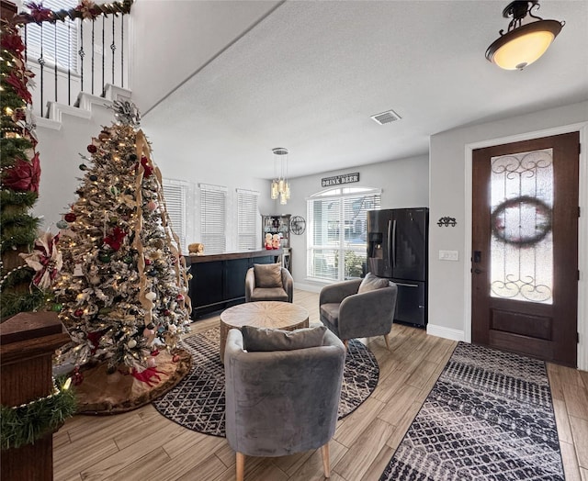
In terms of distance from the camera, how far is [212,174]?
219 inches

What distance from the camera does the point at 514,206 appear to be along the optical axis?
3035 mm

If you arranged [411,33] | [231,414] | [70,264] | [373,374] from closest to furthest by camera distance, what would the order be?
[231,414] < [411,33] < [70,264] < [373,374]

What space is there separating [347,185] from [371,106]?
2859 millimetres

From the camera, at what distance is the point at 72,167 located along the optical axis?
8.81ft

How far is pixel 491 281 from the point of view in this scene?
3.20 meters

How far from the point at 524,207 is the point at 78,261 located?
4456 mm

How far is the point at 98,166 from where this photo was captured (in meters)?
2.24

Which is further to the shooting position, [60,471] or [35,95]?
[35,95]

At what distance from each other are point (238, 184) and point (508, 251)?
5017mm

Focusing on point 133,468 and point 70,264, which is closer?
point 133,468

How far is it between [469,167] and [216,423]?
12.6ft

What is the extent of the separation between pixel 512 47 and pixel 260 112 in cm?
218

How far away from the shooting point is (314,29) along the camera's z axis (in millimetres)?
1773

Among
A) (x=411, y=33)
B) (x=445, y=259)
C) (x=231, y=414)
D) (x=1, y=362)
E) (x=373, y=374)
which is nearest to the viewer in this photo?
(x=1, y=362)

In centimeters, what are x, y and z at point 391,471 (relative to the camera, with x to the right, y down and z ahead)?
(58, 136, 154)

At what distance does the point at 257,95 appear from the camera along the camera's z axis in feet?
8.49

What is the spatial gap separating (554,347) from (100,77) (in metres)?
7.30

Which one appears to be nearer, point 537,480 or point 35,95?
point 537,480

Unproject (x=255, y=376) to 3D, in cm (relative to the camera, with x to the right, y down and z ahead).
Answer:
(-19, 69, 133)

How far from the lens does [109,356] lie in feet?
7.00

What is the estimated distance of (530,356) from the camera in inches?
116

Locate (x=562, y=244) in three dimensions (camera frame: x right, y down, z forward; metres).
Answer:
(2.85, 0.04, 2.79)
